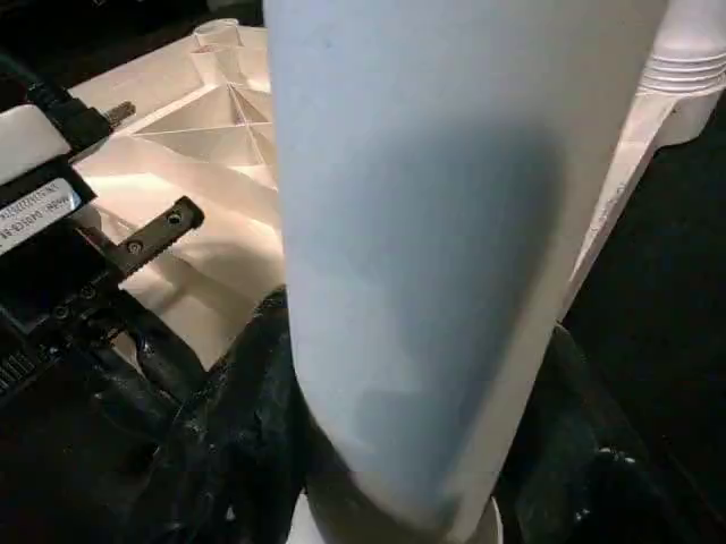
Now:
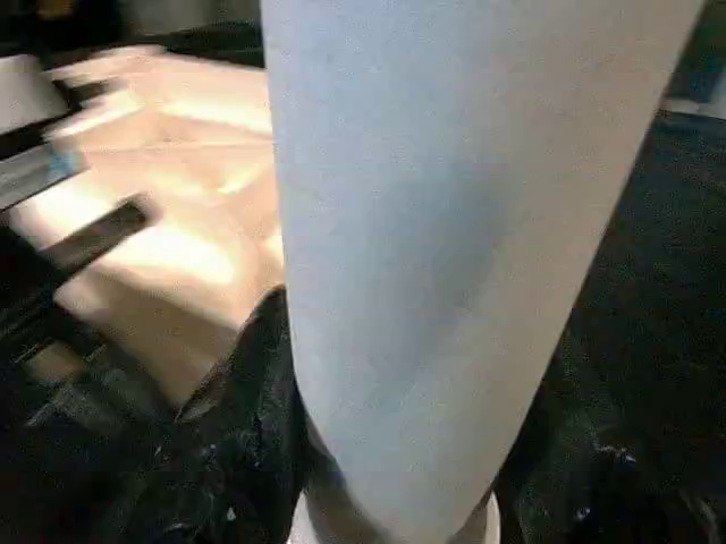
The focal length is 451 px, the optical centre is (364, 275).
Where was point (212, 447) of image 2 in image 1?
on the gripper
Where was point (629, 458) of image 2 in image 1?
on the gripper
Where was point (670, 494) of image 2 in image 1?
on the gripper
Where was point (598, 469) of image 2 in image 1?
on the gripper
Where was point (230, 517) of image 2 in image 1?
on the gripper
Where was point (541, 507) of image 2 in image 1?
on the gripper
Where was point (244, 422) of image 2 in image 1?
on the gripper
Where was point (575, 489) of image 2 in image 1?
on the gripper
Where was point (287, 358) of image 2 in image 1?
on the gripper
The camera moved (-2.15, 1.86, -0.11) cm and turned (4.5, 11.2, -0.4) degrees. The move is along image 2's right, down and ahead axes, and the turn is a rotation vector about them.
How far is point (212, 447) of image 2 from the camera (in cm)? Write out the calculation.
Same point in image 1: it moves with the camera, so can't triangulate
Estimated depth ≈ 5.7 cm
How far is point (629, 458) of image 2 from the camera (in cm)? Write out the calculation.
Same point in image 1: it moves with the camera, so can't triangulate
Estimated depth ≈ 5.8 cm
